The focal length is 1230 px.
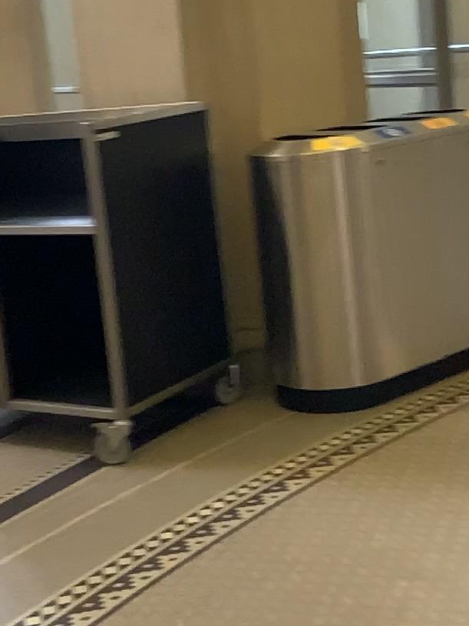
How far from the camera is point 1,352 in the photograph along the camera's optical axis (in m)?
4.93

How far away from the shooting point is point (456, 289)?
189 inches

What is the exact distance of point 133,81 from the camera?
4871 millimetres

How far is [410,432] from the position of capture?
4.29 m

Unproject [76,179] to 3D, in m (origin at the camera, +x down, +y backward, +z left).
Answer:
(-0.47, -4.30, 0.56)

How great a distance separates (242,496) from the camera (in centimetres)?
387

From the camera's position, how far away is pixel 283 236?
4.50 m

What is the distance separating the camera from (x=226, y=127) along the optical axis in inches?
194

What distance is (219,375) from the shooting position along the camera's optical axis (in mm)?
4879

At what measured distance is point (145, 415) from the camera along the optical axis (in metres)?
4.54

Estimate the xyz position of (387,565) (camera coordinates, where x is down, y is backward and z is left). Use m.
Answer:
(0.66, -3.28, -0.40)

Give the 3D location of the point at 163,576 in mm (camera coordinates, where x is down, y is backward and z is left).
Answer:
(706, -3345, 194)
